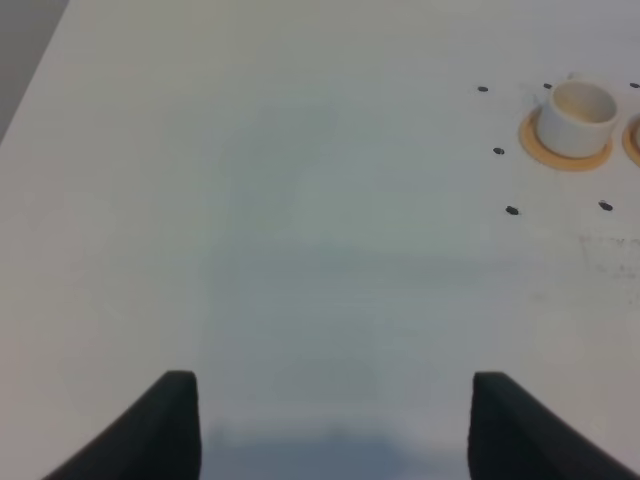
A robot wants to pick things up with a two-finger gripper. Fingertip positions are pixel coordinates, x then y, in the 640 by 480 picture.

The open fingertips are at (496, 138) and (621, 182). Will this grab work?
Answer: No

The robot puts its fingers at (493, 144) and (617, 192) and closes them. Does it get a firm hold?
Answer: No

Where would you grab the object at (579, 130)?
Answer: [[523, 116], [623, 146]]

